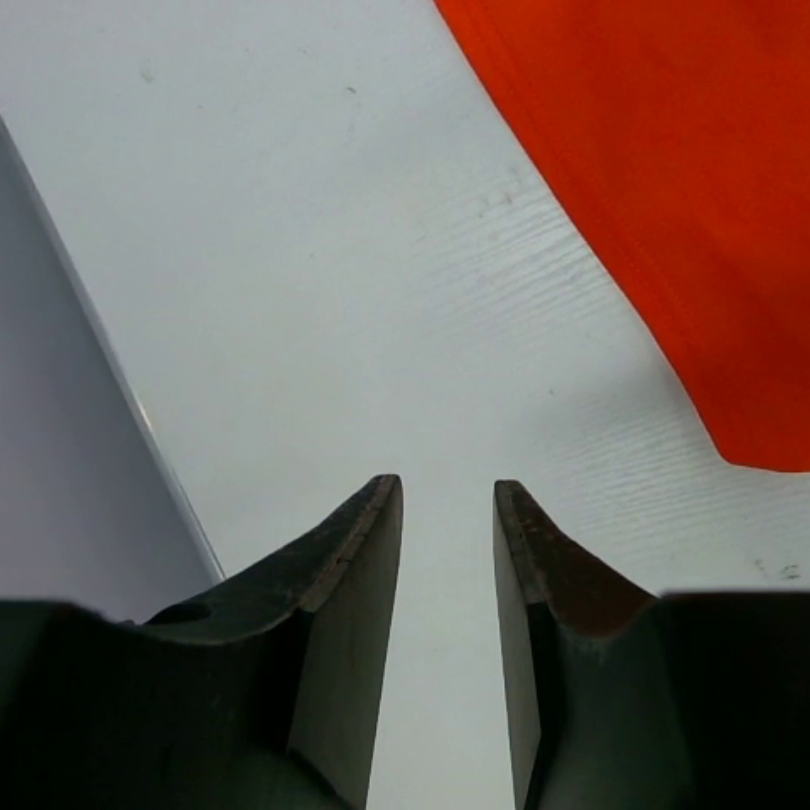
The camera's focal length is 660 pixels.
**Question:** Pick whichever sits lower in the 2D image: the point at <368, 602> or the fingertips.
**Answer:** the point at <368, 602>

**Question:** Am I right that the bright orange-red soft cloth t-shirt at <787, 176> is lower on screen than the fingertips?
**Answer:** no

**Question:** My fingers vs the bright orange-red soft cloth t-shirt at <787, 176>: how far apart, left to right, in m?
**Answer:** right by 0.112 metres

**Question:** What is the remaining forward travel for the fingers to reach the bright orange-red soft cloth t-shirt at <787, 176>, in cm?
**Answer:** roughly 12.3 centimetres

